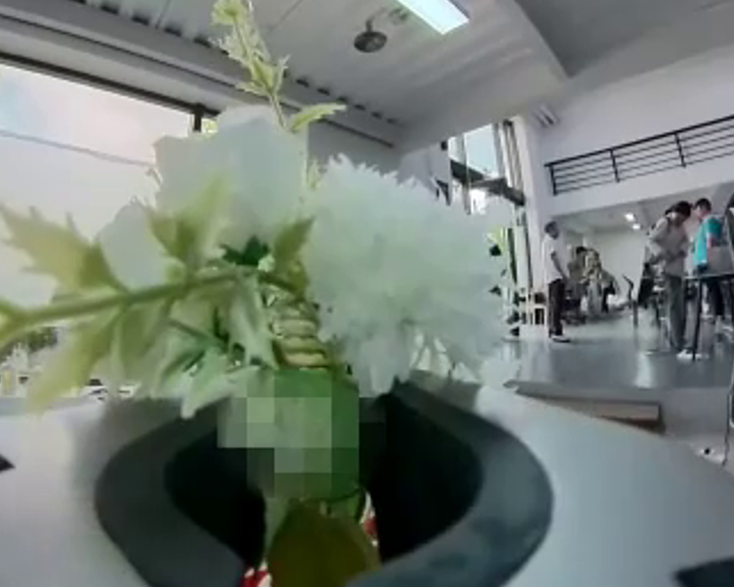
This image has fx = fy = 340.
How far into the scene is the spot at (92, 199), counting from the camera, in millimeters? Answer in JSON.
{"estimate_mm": 2004}

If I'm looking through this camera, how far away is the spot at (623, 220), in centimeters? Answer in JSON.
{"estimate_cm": 697.6}

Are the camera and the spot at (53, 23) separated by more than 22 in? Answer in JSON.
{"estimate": true}

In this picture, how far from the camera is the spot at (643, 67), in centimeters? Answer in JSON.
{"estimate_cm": 190.7}

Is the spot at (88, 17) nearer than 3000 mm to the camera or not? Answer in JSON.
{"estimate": true}

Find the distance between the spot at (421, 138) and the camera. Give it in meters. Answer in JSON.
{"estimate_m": 3.458}

